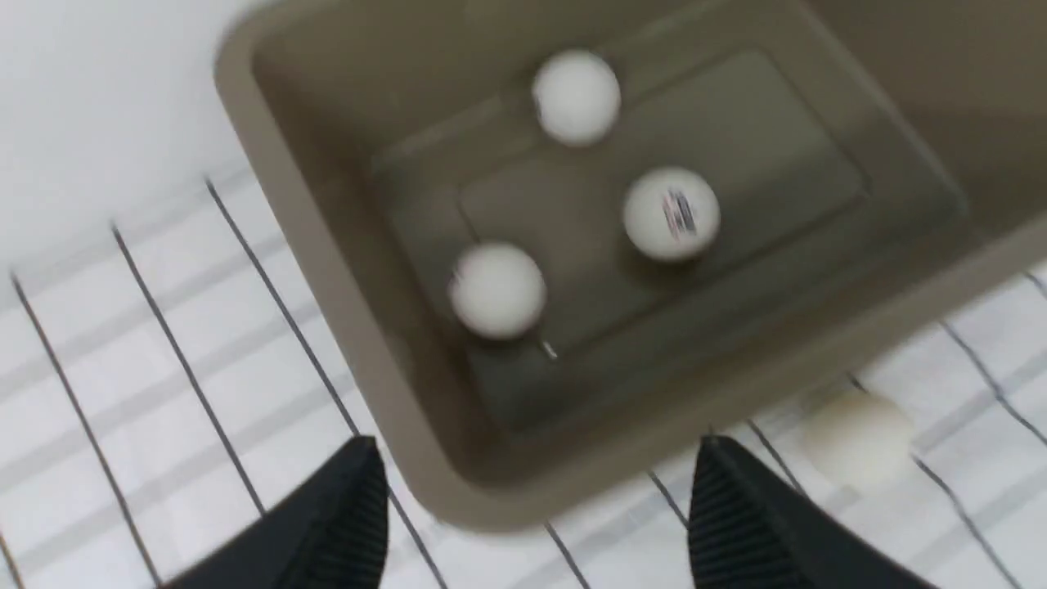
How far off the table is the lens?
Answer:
31.6 centimetres
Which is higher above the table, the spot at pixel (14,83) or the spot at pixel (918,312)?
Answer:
The spot at pixel (14,83)
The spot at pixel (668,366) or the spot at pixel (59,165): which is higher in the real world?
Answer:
The spot at pixel (59,165)
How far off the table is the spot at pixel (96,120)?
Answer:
7.9 centimetres
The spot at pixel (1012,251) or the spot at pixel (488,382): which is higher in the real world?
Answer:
The spot at pixel (1012,251)
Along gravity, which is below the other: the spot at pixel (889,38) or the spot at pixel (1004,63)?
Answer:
The spot at pixel (889,38)
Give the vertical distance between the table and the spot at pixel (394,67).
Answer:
6.5 centimetres
